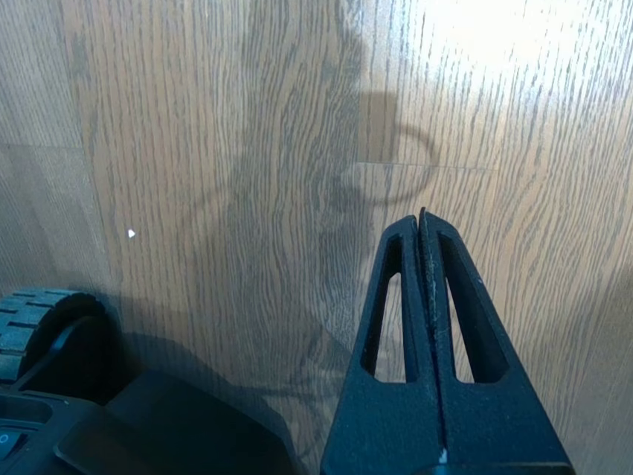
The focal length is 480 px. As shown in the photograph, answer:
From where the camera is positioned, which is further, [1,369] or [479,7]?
[1,369]

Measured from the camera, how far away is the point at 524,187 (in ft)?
1.355

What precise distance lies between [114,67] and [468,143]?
0.312 metres

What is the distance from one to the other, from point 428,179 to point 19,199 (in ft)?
1.304

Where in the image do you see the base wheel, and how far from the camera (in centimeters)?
(14, 331), 43.3 centimeters

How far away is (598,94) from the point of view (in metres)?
0.372

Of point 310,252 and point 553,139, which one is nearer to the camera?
point 553,139

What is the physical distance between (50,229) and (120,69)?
0.185 metres

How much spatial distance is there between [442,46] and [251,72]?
0.161 metres

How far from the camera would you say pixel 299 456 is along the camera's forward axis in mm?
591

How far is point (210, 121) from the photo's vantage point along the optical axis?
0.439 meters

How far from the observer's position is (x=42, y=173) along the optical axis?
488 mm

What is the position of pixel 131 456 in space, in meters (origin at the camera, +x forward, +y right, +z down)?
(0.349, -0.130, 0.154)

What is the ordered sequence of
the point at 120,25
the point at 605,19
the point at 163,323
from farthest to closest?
the point at 163,323
the point at 120,25
the point at 605,19

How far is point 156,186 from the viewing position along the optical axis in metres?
0.473

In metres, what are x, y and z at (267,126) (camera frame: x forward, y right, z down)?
(0.432, -0.043, -0.098)

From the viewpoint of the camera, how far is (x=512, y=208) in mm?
423

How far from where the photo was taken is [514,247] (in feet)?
1.433
